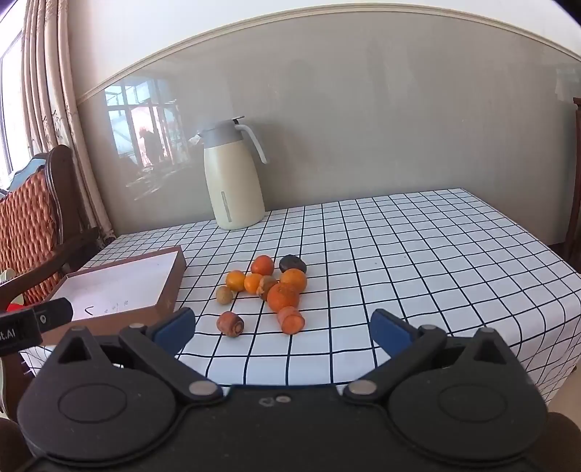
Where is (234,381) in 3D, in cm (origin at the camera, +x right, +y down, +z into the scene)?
(-5.5, 14.4, 26.6)

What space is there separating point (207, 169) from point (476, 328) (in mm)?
640

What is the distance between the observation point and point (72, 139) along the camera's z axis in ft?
2.265

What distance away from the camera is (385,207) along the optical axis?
63.6cm

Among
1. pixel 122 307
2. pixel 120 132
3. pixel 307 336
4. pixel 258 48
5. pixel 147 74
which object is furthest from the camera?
pixel 120 132

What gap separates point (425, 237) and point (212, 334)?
0.410 meters

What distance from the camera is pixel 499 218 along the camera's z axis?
1.516 ft

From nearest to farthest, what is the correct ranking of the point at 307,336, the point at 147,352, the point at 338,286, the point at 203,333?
the point at 147,352 < the point at 307,336 < the point at 203,333 < the point at 338,286

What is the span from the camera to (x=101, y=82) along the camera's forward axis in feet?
2.124

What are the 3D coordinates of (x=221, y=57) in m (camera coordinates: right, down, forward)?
(-0.179, -0.535, 0.611)

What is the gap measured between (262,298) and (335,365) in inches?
6.20

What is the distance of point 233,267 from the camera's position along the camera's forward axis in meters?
0.507

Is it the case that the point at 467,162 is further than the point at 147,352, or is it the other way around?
the point at 467,162

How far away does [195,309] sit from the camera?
0.401 m

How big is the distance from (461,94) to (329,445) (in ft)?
2.863

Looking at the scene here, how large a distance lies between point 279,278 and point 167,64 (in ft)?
2.353

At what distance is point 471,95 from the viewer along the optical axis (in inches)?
22.08

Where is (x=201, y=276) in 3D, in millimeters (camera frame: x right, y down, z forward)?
(-157, 55, 495)

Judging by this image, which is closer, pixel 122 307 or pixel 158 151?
pixel 122 307

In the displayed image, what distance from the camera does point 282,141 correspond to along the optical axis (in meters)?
0.704

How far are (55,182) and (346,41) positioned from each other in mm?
997

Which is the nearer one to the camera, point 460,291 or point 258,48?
point 460,291

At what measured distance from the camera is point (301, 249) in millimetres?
521
